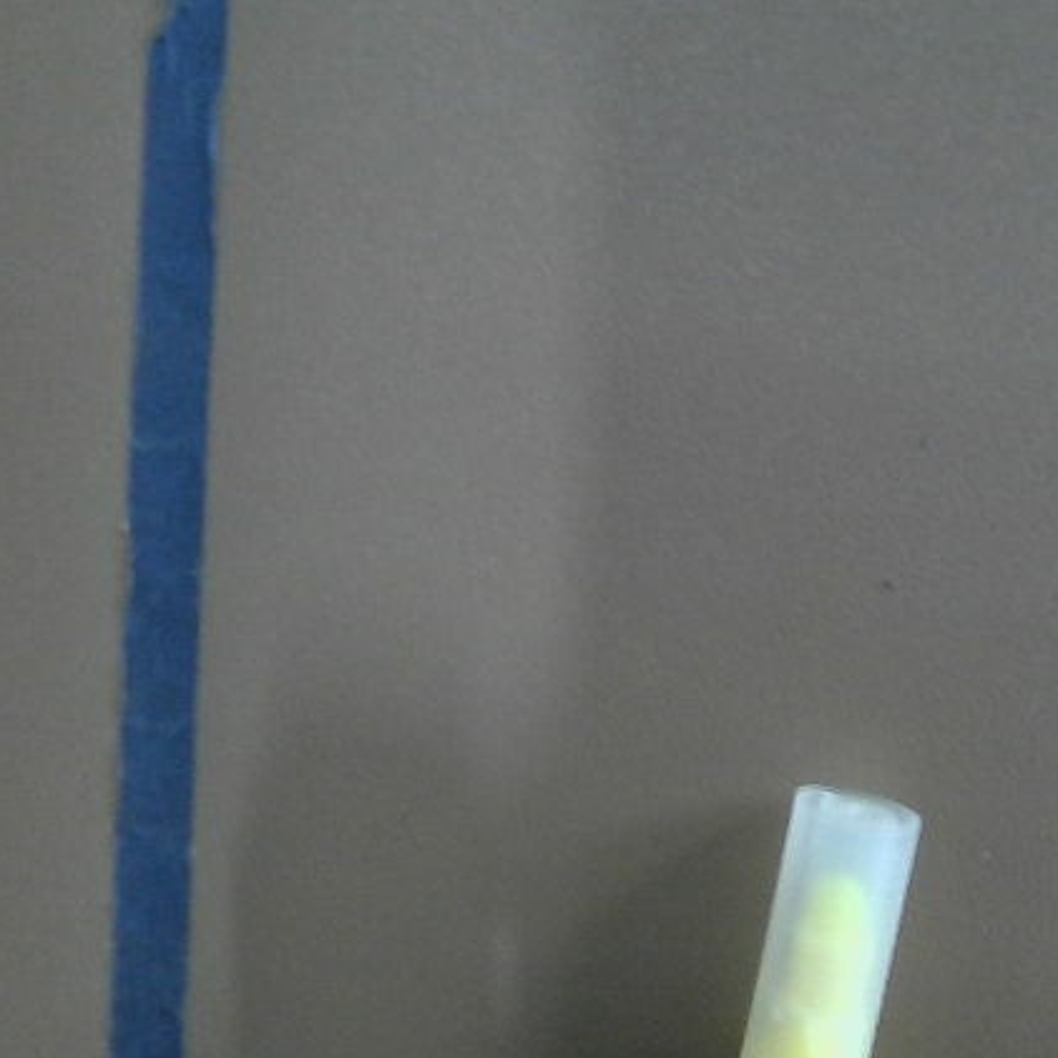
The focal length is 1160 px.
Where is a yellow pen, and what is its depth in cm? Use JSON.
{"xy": [853, 840], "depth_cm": 14.5}
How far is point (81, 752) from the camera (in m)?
0.152
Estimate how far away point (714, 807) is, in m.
0.152
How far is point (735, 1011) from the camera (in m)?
0.153
